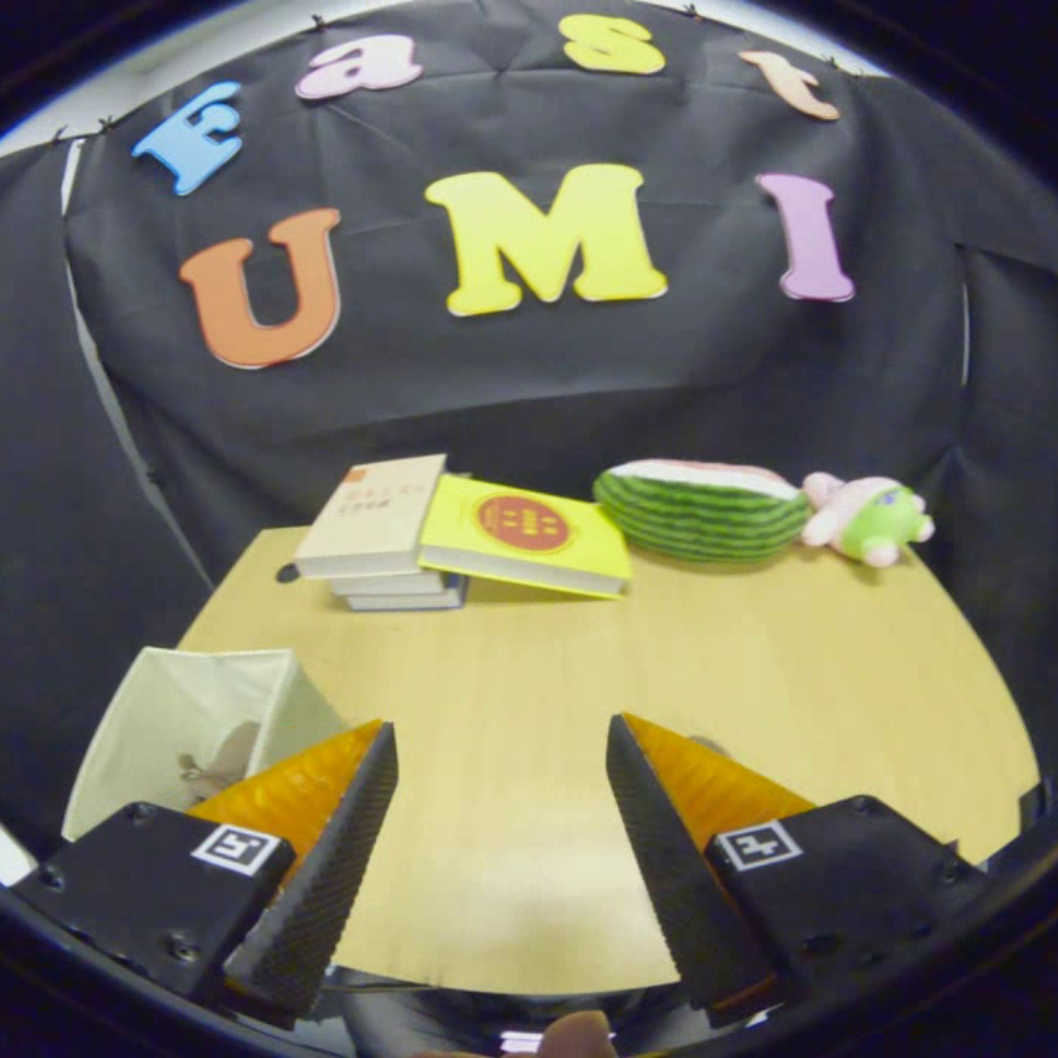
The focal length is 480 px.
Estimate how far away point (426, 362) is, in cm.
73.2
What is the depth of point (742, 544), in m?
0.564
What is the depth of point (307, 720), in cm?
35.3
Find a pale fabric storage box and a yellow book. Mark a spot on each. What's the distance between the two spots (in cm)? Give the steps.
Pale fabric storage box: at (190, 720), depth ≈ 38.8 cm
Yellow book: at (526, 538), depth ≈ 59.9 cm
Difference across the image ≈ 42.7 cm
Depth difference = 59.9 - 38.8 = 21.1 cm
Straight-line distance = √(difference across the image² + depth difference²) = √(42.7² + 21.1²) = 47.6 cm
